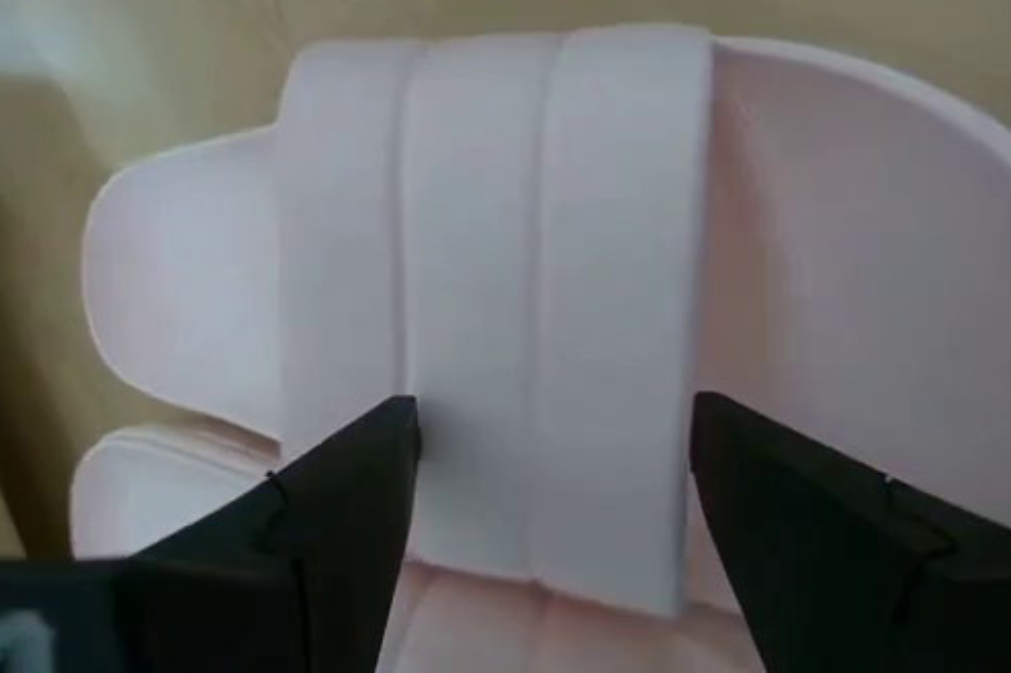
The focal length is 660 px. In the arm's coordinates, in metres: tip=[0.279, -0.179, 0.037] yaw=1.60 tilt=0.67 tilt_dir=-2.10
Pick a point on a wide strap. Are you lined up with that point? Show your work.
Wide strap: pixel (526, 285)
Where the gripper would land if lowered vertically: (551, 422)
Gap right in the picture ~ -0.001 m
Gap up in the picture ~ 0.023 m
Picture right, in the arm's axes = (cos(yaw), sin(yaw)) = (cos(1.60), sin(1.60)) = (-0.029, 1.000)
Picture up, in the arm's axes = (-sin(yaw), cos(yaw)) = (-1.000, -0.029)
Move = gap right * picture right + gap up * picture up = -0.001 * (-0.029, 1.000) + 0.023 * (-1.000, -0.029) = (-0.023, -0.002) m
New position = tip + move = (0.279, -0.179) + (-0.023, -0.002) = (0.256, -0.181) m
Length of the move = sqrt((-0.023)**2 + (-0.002)**2) = 0.023 m
Lined up (within 0.02 m)? 0.023 >= 0.02, so no
